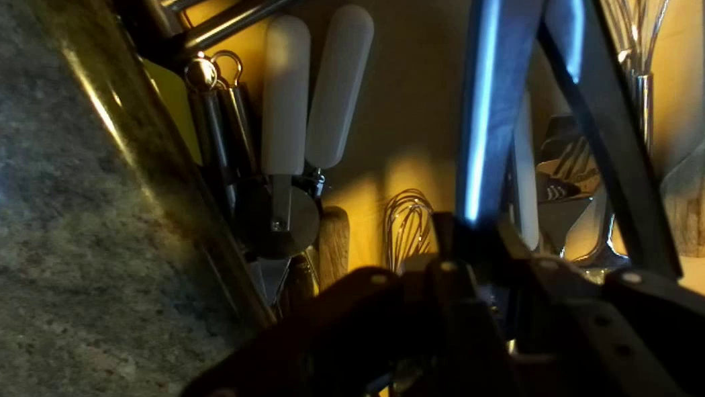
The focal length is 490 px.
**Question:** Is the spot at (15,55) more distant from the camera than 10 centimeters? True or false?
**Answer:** True

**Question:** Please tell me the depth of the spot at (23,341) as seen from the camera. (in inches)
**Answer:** 9.1 inches

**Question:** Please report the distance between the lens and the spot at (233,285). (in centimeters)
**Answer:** 22.8 centimeters

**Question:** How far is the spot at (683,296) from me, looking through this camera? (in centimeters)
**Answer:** 11.0 centimeters

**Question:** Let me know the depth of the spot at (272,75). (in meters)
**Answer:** 0.324 meters

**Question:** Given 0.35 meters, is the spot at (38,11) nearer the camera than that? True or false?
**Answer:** True

